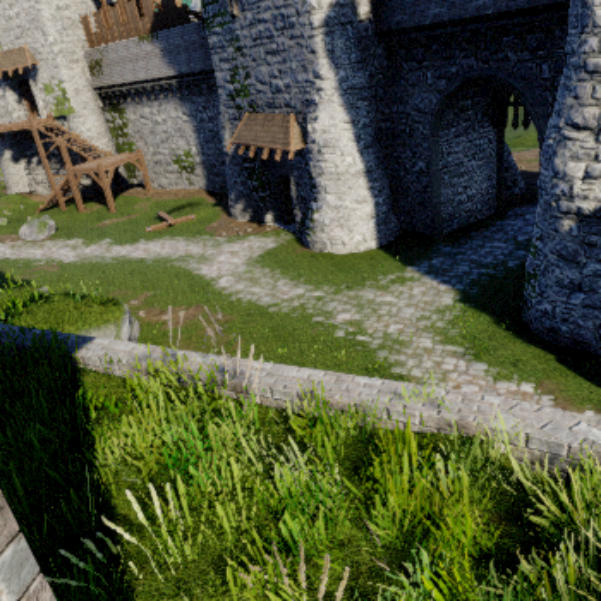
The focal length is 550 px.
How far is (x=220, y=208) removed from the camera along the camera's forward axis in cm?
3340

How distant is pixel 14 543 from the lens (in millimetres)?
1677

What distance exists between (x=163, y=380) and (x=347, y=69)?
18.3 metres

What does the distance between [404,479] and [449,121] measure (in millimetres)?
20431

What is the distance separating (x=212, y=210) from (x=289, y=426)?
94.0ft

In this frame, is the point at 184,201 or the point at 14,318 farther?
the point at 184,201

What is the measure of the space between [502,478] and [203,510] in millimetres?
2662

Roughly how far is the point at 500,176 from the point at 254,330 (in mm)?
13951

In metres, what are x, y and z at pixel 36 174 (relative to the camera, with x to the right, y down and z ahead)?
(-21.48, -10.27, 43.68)

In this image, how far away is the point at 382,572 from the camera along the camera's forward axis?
4229 millimetres

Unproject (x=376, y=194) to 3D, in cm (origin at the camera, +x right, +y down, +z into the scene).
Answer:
(324, -456, 2384)

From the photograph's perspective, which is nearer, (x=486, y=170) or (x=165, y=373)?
(x=165, y=373)

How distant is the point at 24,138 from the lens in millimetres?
43144

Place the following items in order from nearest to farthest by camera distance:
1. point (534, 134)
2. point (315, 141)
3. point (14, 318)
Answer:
1. point (14, 318)
2. point (315, 141)
3. point (534, 134)

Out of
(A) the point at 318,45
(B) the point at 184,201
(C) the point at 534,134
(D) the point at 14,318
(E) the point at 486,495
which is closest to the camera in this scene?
(E) the point at 486,495

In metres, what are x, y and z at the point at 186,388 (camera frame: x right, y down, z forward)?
(-1.51, 1.16, 7.15)

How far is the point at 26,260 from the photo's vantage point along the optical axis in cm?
3049

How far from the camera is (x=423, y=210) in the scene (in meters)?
24.4

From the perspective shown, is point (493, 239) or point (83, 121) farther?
point (83, 121)

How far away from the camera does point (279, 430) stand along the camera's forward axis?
20.3ft

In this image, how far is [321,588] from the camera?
3.48 meters

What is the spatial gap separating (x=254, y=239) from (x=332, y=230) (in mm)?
5287

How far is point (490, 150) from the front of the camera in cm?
2451
